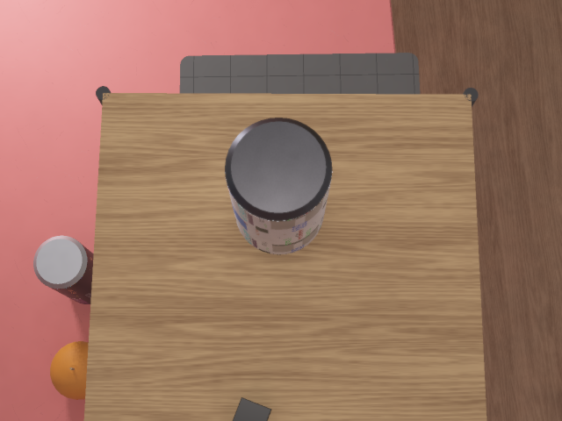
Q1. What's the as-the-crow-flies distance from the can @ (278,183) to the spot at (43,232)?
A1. 536 millimetres.

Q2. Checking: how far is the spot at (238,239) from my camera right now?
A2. 631 millimetres.

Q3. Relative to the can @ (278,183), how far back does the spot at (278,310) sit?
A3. 104 millimetres.

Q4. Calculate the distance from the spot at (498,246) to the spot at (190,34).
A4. 1008 millimetres.

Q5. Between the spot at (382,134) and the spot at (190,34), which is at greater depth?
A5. The spot at (190,34).

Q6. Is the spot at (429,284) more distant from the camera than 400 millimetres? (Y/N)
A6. Y.

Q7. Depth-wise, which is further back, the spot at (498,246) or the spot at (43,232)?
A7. The spot at (498,246).

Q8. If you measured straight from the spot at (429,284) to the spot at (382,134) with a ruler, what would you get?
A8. 120 millimetres.

